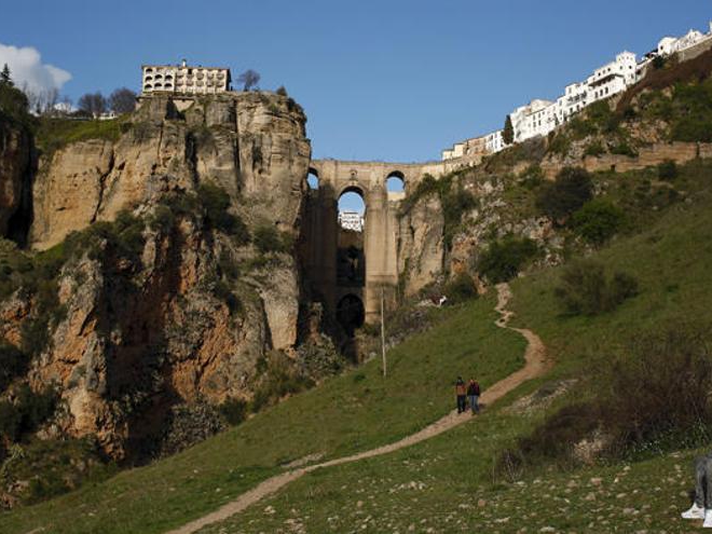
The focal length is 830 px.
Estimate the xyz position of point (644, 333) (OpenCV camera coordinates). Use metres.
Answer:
(9.59, 2.22, 27.35)

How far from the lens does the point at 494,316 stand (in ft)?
129

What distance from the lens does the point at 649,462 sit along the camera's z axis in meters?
13.4

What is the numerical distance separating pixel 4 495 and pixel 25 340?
9.59m

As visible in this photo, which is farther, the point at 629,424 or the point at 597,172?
the point at 597,172

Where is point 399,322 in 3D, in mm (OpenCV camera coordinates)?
(3063, 3853, 57871)

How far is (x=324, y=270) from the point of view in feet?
233

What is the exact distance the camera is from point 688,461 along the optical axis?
12653 millimetres

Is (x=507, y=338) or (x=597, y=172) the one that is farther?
(x=597, y=172)

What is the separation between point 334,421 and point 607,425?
14743mm

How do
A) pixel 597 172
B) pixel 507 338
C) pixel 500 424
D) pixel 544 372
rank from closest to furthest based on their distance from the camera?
pixel 500 424 < pixel 544 372 < pixel 507 338 < pixel 597 172

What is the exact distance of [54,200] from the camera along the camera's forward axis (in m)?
61.1

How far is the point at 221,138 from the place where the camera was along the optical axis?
203 ft

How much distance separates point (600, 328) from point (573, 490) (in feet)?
64.0

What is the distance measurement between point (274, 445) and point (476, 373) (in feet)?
25.8

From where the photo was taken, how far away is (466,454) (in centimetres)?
1919

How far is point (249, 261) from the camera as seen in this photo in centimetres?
5713

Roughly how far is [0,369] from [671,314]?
32.1 metres

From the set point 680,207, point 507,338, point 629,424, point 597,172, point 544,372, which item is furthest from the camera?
point 597,172

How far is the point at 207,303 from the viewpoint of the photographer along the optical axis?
5238cm

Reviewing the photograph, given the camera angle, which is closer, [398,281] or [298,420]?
[298,420]

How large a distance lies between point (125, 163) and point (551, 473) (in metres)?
52.4

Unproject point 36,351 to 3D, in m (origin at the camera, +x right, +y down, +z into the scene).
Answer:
(-16.74, 4.40, 43.50)
